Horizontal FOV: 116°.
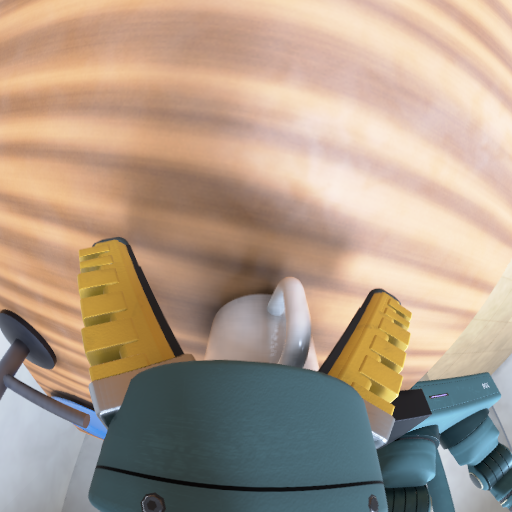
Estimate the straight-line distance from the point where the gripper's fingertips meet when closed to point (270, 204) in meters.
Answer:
0.054

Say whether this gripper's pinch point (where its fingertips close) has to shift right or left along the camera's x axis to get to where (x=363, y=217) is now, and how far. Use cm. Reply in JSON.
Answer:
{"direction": "right", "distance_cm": 6.9}

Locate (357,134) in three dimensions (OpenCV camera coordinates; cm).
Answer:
(5.6, -6.7, 12.0)

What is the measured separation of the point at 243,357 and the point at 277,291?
41 mm

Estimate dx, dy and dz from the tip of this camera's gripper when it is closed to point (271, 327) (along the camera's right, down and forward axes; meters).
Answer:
(0.012, 0.025, 0.027)

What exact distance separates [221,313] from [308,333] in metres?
0.085

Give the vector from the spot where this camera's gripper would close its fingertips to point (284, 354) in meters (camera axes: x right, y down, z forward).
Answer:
(0.015, 0.025, -0.017)

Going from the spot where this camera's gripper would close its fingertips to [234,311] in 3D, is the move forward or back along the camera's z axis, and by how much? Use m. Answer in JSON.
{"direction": "forward", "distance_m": 0.045}

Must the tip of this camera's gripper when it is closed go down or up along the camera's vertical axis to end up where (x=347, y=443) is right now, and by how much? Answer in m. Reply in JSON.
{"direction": "down", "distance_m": 0.016}

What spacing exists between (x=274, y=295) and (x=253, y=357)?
3.9cm

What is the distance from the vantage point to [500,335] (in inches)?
68.46

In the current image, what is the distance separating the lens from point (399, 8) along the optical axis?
0.076m

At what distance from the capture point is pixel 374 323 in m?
0.088

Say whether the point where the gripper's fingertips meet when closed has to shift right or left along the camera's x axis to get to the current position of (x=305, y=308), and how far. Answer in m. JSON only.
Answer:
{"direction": "right", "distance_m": 0.025}

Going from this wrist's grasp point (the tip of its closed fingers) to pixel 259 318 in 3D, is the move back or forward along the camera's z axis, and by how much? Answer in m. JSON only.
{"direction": "forward", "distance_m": 0.033}

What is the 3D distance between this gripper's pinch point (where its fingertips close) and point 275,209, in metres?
0.053

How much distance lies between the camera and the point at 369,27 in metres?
0.086

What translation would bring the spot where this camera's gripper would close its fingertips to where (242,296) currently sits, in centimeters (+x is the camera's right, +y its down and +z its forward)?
(-0.6, 1.2, 6.0)

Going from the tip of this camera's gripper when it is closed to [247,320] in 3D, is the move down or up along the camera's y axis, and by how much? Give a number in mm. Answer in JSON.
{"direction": "down", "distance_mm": 23}

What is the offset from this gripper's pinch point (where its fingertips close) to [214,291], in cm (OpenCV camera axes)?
(-2.6, 0.9, 5.8)
